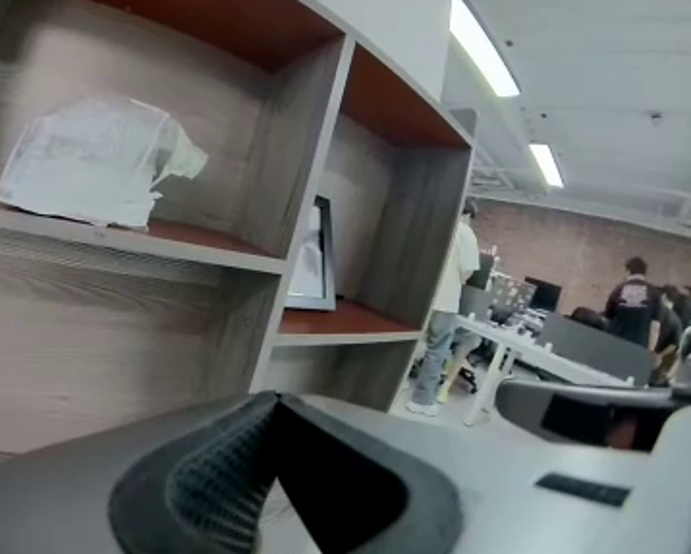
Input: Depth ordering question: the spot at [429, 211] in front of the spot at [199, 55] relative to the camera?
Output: No.
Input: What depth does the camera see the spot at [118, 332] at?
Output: Around 26.1 centimetres.
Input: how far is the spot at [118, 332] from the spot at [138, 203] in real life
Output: Around 20.4 centimetres.
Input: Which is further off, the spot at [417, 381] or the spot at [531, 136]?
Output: The spot at [531, 136].
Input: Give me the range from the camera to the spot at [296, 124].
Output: Around 24.1 centimetres.
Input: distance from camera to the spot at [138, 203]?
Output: Around 14.4 centimetres.
